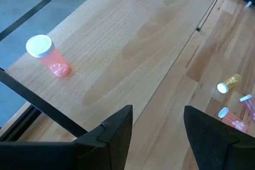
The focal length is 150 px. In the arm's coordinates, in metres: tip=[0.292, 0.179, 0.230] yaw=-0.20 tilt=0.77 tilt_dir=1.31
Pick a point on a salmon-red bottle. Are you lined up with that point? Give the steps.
Salmon-red bottle: at (45, 54)
Spot straight below the gripper: (146, 141)
Error right in the image ≈ -0.120 m
Error up in the image ≈ 0.072 m
Image right, in the arm's axes = (cos(yaw), sin(yaw)) = (cos(-0.20), sin(-0.20)) = (0.980, -0.199)
Image up, in the arm's axes = (-sin(yaw), cos(yaw)) = (0.199, 0.980)
Move = error right × image right + error up × image up = -0.120 × (0.980, -0.199) + 0.072 × (0.199, 0.980) = (-0.103, 0.094) m
Target = tip + move = (0.292, 0.179) + (-0.103, 0.094) = (0.189, 0.273) m
Distance to move = √((-0.103)² + 0.094²) = 0.139 m
Lined up (within 0.02 m)? 0.139 ≥ 0.02, so no
